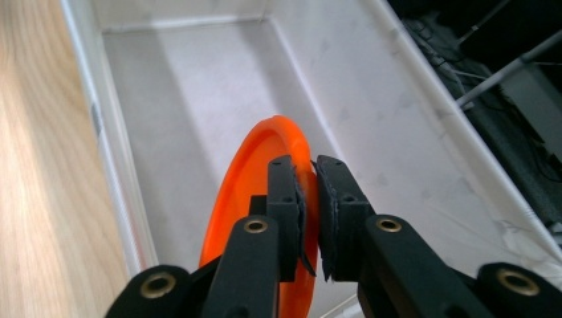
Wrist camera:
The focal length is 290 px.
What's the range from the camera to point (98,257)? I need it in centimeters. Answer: 29.4 cm
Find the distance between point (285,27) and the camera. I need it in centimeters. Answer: 46.1 cm
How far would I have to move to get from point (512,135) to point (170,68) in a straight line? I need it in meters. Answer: 1.859 m
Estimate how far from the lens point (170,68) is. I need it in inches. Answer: 15.8 in
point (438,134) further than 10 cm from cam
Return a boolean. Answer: true
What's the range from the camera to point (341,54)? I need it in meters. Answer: 0.368 m
